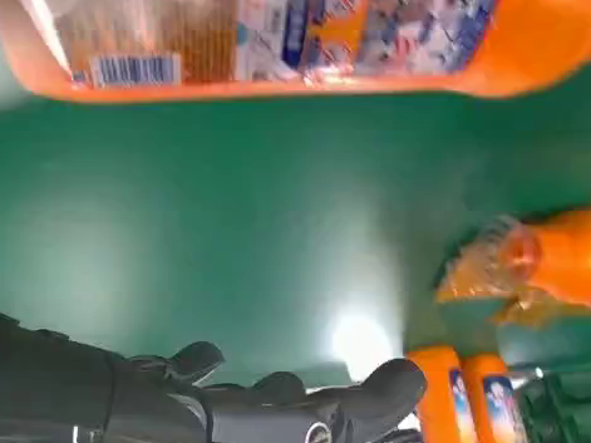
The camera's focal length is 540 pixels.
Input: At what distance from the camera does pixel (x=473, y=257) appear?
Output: ~0.492 m
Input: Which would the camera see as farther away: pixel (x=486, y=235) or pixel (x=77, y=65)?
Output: pixel (x=486, y=235)
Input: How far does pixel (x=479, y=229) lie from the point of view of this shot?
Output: ~0.464 m
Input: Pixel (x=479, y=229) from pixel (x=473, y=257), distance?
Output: ~0.039 m
